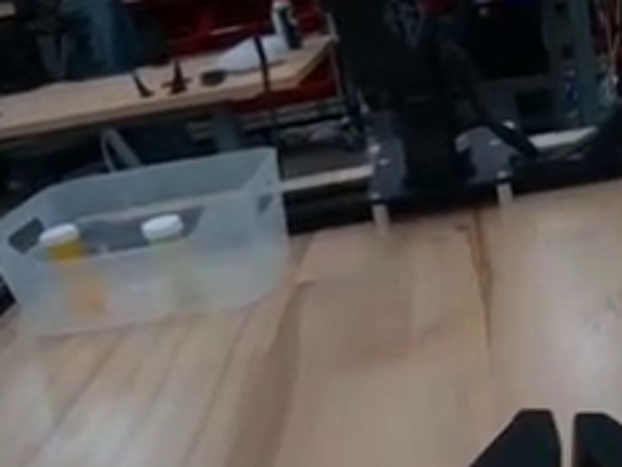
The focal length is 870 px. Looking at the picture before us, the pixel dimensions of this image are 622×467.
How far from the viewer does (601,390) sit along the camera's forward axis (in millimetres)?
415

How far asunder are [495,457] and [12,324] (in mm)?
678

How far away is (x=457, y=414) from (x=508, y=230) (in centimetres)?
26.0

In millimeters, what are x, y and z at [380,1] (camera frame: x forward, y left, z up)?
(667, -55, 173)

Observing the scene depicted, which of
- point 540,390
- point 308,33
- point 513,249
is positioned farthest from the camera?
point 308,33

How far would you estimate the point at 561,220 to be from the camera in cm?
65.3

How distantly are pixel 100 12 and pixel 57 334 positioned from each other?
248.2 centimetres

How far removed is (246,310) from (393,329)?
12.9 cm

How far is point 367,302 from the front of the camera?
1.951 ft

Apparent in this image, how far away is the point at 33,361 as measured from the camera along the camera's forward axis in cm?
63.4

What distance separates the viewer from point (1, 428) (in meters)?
0.545

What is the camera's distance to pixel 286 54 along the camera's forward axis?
8.045 ft

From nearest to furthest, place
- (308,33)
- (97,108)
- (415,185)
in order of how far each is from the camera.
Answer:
(415,185) < (97,108) < (308,33)

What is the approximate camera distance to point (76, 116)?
2.284 m

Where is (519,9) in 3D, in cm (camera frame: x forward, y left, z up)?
(301.4, -73.0, 78.6)

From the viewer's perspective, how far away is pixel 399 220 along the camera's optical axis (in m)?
0.740

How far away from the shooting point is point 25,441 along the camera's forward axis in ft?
1.712

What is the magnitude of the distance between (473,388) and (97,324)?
1.047 feet

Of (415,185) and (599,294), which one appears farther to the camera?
(415,185)

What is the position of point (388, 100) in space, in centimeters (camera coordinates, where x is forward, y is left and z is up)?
(73.2, -6.7, 11.0)

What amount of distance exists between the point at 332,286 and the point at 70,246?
20.5 centimetres

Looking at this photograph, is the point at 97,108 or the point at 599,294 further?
the point at 97,108
